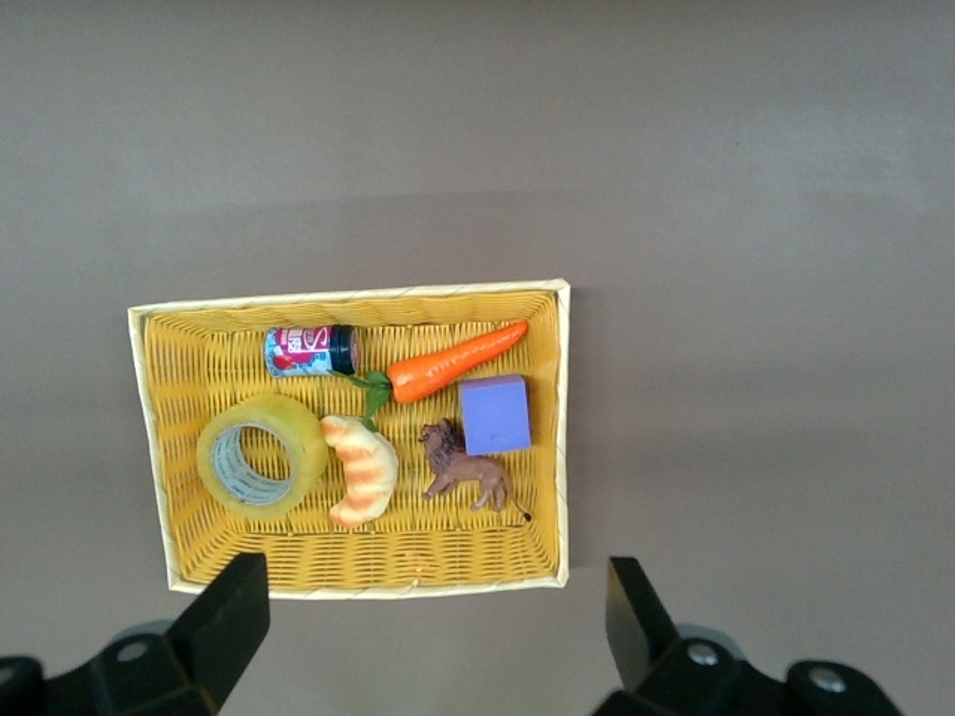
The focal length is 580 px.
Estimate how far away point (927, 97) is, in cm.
54.5
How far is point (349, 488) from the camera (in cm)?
56.3
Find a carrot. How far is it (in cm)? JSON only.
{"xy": [420, 376], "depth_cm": 54.2}
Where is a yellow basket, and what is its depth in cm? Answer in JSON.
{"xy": [197, 351], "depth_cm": 56.5}
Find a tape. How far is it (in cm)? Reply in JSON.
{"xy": [249, 492], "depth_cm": 56.1}
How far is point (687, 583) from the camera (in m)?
0.62
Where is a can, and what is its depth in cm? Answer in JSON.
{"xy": [323, 349], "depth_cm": 52.6}
